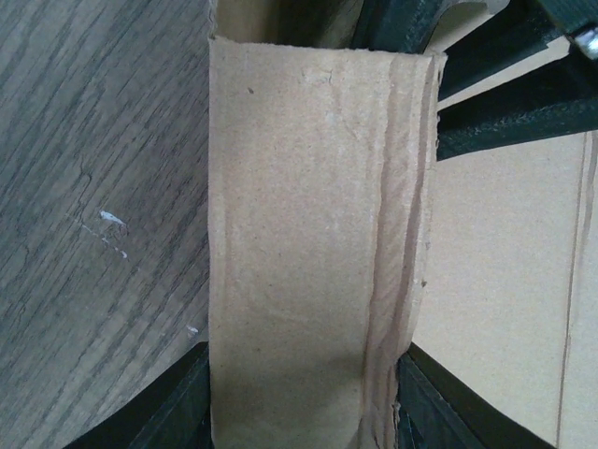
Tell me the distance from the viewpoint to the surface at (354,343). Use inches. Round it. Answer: ~3in
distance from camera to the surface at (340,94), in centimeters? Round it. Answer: ~7cm
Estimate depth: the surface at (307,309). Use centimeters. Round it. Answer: ~8cm
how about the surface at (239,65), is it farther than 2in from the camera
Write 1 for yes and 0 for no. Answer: 1
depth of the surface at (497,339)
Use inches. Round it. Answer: ~7in
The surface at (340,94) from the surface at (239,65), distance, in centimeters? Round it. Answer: ~2cm
